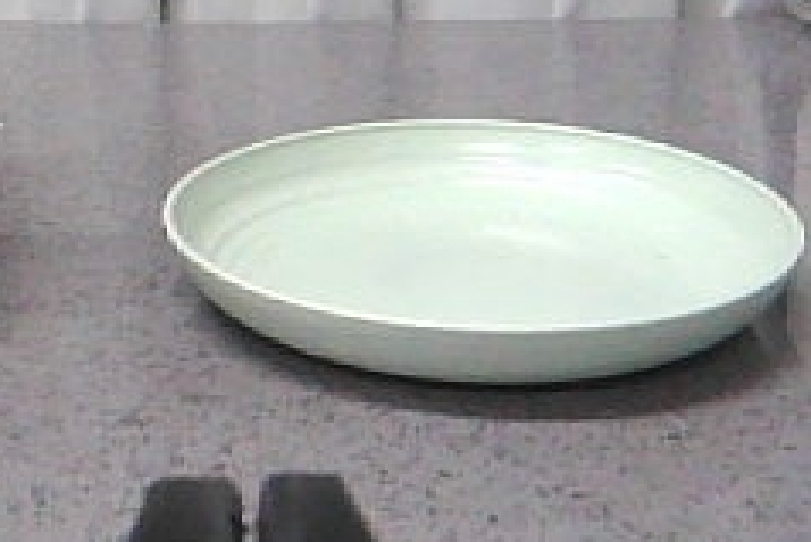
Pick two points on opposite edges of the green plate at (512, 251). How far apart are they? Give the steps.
Actual size ≈ 19.0 cm
Edge pixels: (167, 236), (796, 265)
Size in the image = √((796 − 167)² + (265 − 236)²) = 630 px
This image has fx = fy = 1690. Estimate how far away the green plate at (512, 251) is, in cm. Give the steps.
Distance from the camera = focal length × actual size / size in the image = 1690 × 19.0 / 630 = 51.0 cm
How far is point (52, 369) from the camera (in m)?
0.491
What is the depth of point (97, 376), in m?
0.486
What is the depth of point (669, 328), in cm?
45.1
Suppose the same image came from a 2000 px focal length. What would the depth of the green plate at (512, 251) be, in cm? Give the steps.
Distance from the camera = focal length × actual size / size in the image = 2000 × 19.0 / 630 = 60.3 cm
